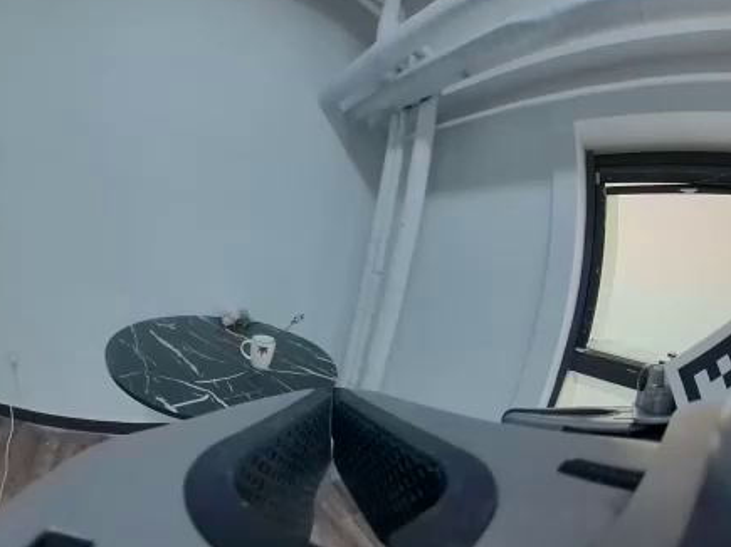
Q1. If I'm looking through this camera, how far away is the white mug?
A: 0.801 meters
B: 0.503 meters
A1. A

